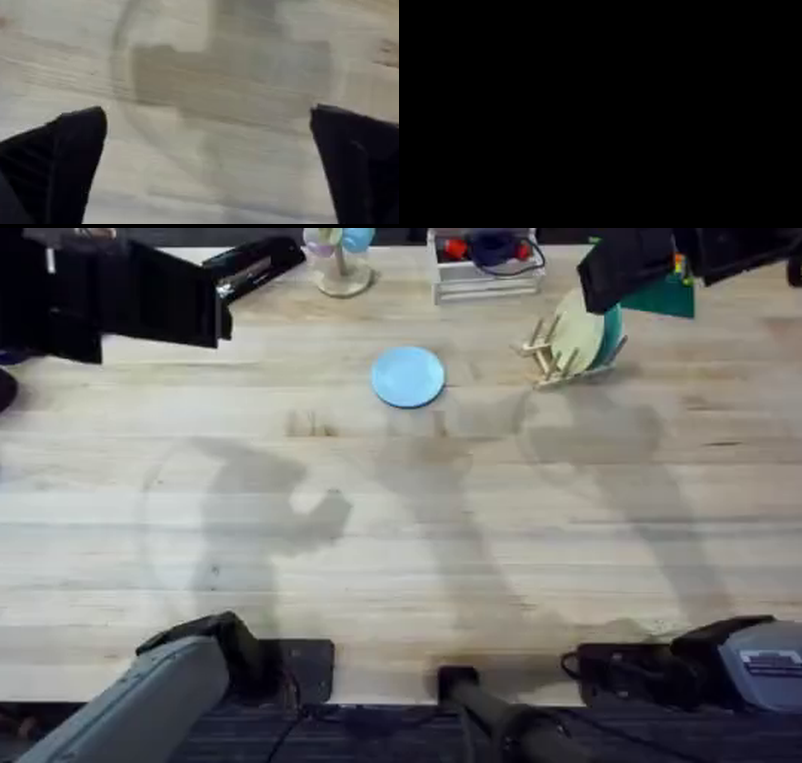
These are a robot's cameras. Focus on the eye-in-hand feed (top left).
1. camera to point (349,60) distance pls
A: 0.682 m B: 0.455 m
B
2. At what distance from the camera does point (158,13) appear?
A: 0.818 m B: 0.426 m
B
3. Quick one: depth of point (315,79)?
A: 0.971 m B: 0.456 m
B
